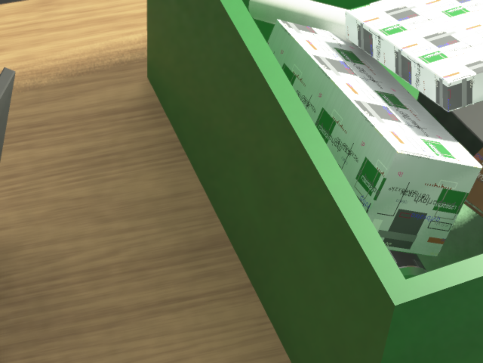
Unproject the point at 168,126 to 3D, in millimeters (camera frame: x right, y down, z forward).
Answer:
(-60, -45, 1140)

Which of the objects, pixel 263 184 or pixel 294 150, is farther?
pixel 263 184

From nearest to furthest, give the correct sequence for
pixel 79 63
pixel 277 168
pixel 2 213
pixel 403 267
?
pixel 277 168 < pixel 403 267 < pixel 2 213 < pixel 79 63

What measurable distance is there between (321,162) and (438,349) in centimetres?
13.5

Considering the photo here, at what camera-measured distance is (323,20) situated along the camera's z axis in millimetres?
1037

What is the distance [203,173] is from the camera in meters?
1.089

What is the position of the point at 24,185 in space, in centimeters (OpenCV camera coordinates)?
(-17.1, 0.3, 109.5)

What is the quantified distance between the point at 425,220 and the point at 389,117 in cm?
7.2

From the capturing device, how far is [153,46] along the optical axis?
3.686 ft

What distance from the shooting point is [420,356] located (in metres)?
0.842

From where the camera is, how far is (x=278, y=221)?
3.078 ft

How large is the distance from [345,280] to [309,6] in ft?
0.928

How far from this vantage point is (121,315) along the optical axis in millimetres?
1025

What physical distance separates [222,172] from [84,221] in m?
0.121

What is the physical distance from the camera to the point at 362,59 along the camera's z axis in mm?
1004

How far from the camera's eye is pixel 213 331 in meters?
1.020

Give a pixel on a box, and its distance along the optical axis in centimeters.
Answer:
(378, 138), 88.0 centimeters

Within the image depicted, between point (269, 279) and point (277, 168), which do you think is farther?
point (269, 279)
